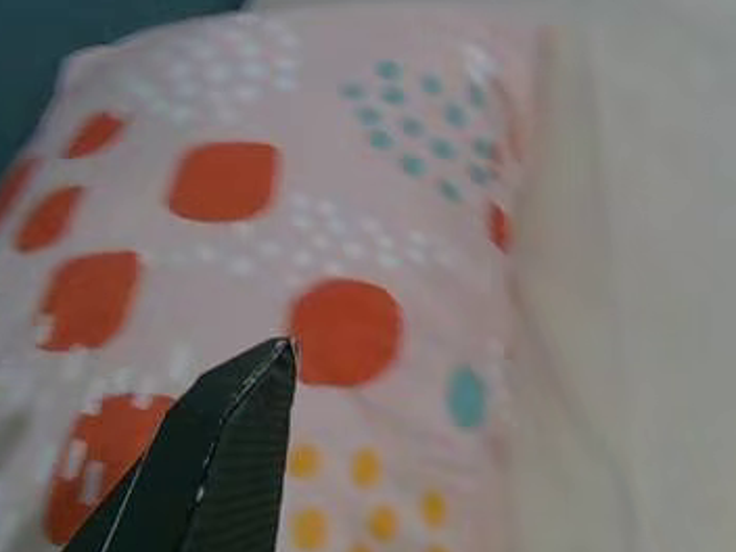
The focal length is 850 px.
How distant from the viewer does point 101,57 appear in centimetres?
58.0

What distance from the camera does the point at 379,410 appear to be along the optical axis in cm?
35.3

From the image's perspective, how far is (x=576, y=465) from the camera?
40.7 centimetres

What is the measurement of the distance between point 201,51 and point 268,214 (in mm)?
159

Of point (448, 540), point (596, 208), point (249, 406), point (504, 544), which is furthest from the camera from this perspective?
point (596, 208)

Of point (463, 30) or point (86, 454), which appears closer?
point (86, 454)

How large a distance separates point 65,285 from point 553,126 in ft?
1.074

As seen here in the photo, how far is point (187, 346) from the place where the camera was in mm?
364

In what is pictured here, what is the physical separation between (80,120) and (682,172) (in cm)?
35.2

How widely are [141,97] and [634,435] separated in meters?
0.327

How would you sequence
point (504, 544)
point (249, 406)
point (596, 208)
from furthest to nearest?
point (596, 208) → point (504, 544) → point (249, 406)

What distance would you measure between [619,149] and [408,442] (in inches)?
10.60

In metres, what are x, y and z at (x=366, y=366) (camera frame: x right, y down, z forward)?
(0.001, 0.038, 0.362)

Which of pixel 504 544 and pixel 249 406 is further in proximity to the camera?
pixel 504 544

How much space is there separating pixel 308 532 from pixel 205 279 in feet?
0.413

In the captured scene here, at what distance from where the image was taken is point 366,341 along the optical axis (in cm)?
37.0

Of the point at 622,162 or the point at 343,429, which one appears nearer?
the point at 343,429

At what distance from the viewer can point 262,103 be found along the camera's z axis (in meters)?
0.466

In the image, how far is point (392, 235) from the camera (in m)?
0.407

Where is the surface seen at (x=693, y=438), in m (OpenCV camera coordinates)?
(0.154, 0.077, 0.387)

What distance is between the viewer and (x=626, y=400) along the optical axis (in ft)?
1.362

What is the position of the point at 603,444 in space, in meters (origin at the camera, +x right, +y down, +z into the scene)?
(0.116, 0.083, 0.407)

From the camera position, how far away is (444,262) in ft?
1.343
